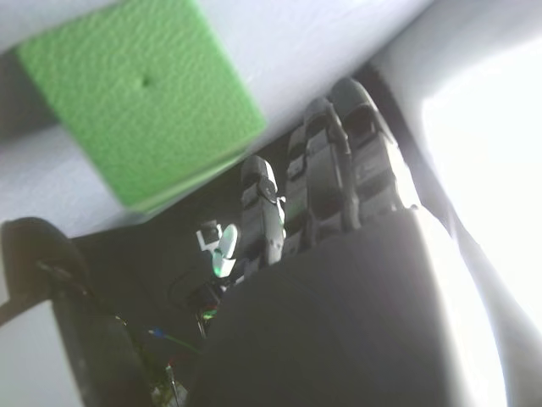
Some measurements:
Query: Are the camera and pixel (412, 93) separated by more than 200 millimetres?
Result: yes
Query: How far is pixel (430, 132) from where the picture was taken in millimetres? Tell me briefly.
Result: Estimated at 515 millimetres.
Query: Checking: how far is pixel (443, 95) from my camera right now in millimetres? Tell me briefly.
Result: 447 millimetres from the camera.
Query: Estimate how far from the lens pixel (429, 109) is. [millimetres] Tell me briefly.
Result: It's about 485 millimetres away.
